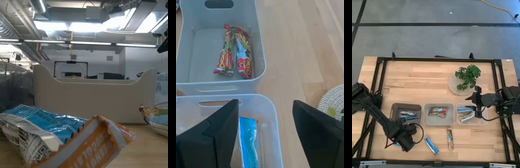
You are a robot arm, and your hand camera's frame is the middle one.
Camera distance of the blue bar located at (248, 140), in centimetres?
The camera is 21.8 centimetres from the blue bar located at (248, 140).
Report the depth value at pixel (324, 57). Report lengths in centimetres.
Pixel (324, 57) sits about 33.8 centimetres away.
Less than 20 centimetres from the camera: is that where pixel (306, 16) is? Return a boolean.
False
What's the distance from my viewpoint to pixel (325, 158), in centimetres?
Depth: 7.2 centimetres.
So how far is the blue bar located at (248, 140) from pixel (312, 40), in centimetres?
roughly 26.9 centimetres
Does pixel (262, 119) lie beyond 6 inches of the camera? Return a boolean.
True
